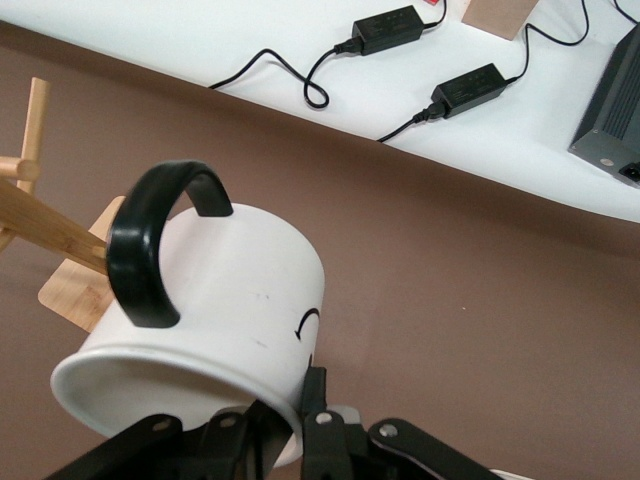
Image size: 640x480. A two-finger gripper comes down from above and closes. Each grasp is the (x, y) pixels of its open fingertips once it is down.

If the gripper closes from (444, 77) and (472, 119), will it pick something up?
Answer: Yes

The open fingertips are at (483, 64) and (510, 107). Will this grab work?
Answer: No

